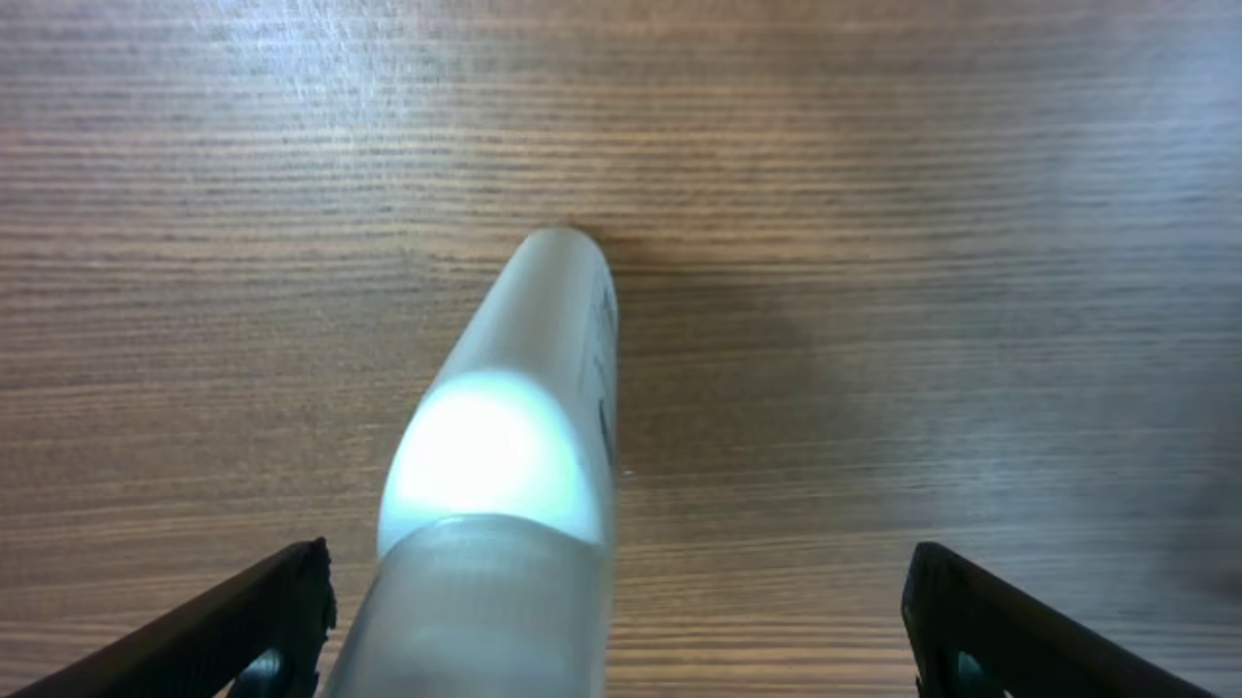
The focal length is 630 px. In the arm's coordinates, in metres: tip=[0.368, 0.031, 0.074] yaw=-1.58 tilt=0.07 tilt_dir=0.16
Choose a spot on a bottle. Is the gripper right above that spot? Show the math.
Bottle: pixel (480, 623)
Where the gripper would land: (625, 353)
Offset right in the picture ≈ -0.014 m
Offset up in the picture ≈ 0.017 m, ignoring height (the point only appears below the landing spot because of the viewpoint)
Picture right, in the arm's axes = (cos(yaw), sin(yaw)) = (cos(-1.58), sin(-1.58)) = (-0.009, -1.000)
Picture up, in the arm's axes = (-sin(yaw), cos(yaw)) = (1.000, -0.009)
Move = offset right * picture right + offset up * picture up = -0.014 * (-0.009, -1.000) + 0.017 * (1.000, -0.009) = (0.017, 0.014) m
Target = tip + move = (0.368, 0.031) + (0.017, 0.014) = (0.385, 0.045) m
Distance to move = sqrt(0.017^2 + 0.014^2) = 0.022 m
Lined up (within 0.02 m)? 0.022 >= 0.02, so no
